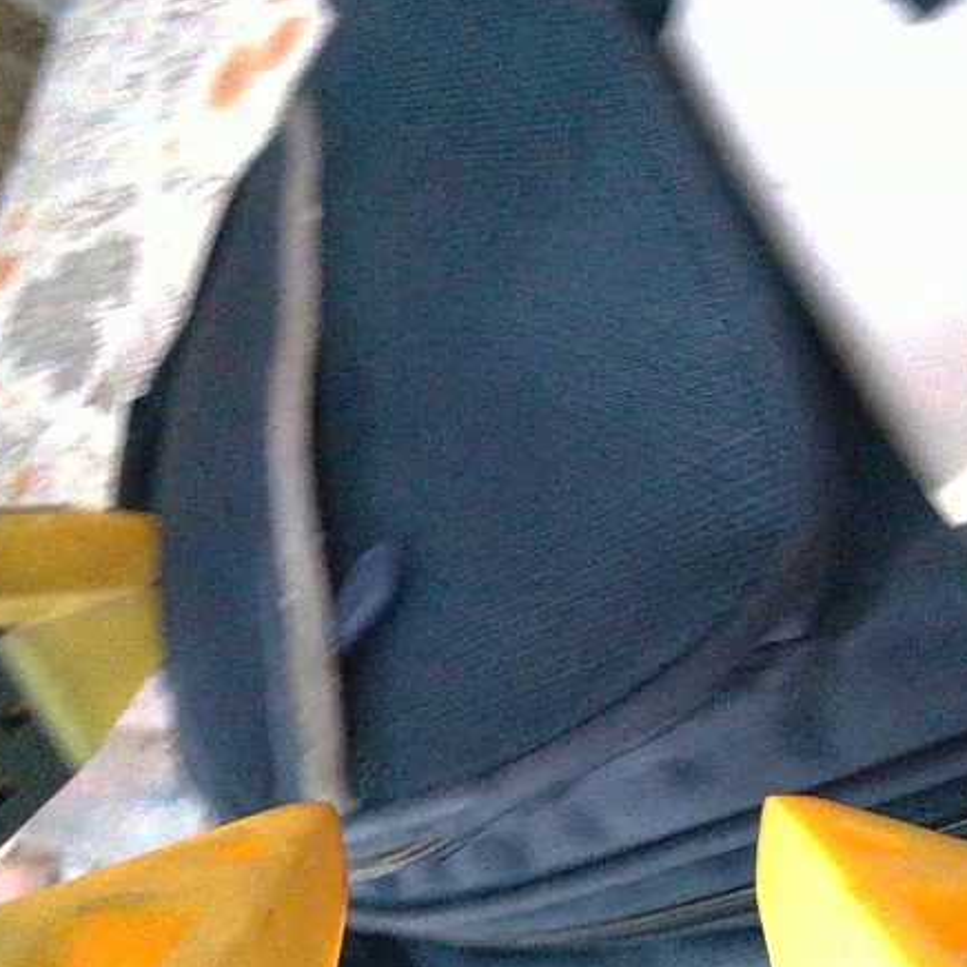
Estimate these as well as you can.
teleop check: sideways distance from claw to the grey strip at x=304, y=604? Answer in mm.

Left by 48 mm.

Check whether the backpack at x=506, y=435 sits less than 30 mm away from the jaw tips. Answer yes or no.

No.

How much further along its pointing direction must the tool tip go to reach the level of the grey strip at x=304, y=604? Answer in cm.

Around 8.1 cm.

